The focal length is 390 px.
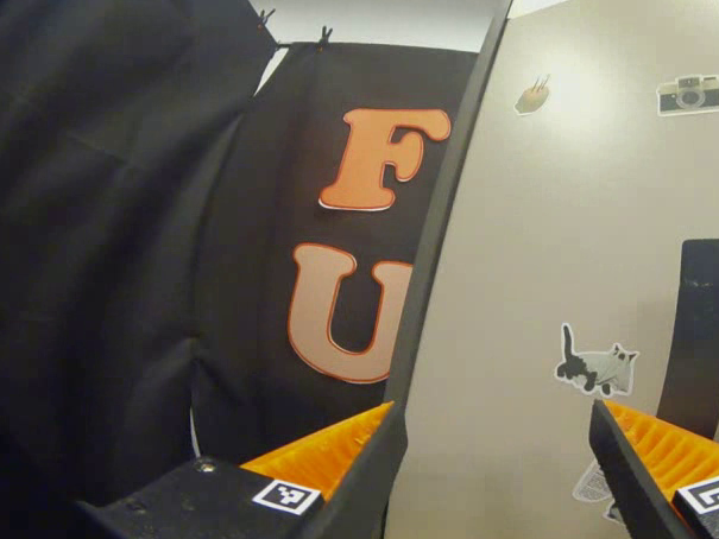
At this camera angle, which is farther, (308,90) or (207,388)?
(308,90)

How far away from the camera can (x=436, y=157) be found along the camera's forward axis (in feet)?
2.656

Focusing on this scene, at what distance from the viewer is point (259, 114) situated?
939 mm

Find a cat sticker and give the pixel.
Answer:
(593,363)

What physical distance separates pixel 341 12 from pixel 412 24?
1.500 feet

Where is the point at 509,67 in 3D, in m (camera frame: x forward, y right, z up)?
(0.306, 0.134, 0.229)

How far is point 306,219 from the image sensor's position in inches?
33.83

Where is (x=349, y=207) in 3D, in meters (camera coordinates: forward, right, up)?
(0.837, -0.024, 0.153)

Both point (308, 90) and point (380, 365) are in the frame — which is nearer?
point (380, 365)

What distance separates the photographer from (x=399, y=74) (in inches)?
35.14

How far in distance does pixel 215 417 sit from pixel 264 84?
3.231 ft

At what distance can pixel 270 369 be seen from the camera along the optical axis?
0.854m

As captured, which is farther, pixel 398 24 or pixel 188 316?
pixel 398 24

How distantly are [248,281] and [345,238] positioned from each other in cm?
26.2

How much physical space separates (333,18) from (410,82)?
1291 mm

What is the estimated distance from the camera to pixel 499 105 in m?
0.301

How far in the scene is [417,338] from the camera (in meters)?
0.303

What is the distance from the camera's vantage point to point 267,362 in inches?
33.69
